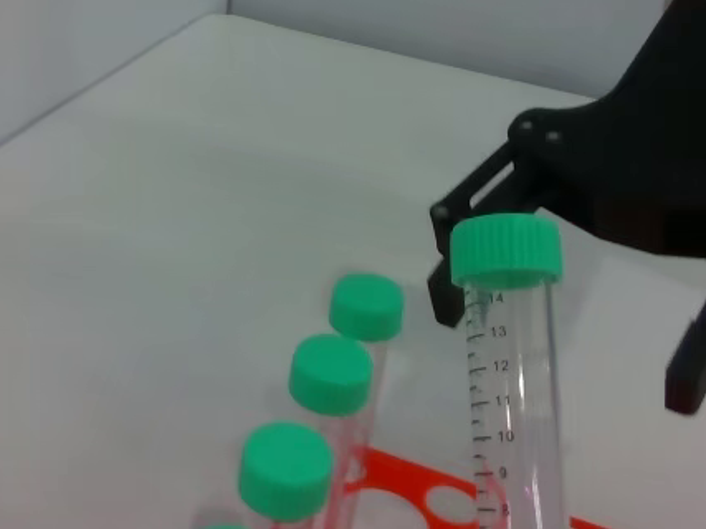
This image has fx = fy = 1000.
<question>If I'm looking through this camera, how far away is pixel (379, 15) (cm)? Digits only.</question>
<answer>80.7</answer>
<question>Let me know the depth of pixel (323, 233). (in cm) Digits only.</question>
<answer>54.1</answer>
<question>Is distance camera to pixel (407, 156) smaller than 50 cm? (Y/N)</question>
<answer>N</answer>
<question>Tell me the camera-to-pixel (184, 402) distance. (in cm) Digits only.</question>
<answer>40.8</answer>
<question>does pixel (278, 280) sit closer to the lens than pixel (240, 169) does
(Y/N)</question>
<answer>Y</answer>
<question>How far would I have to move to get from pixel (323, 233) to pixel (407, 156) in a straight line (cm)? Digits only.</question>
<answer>12.5</answer>
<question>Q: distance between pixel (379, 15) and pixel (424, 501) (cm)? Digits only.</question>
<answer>56.5</answer>
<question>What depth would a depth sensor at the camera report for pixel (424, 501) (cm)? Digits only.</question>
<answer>31.1</answer>
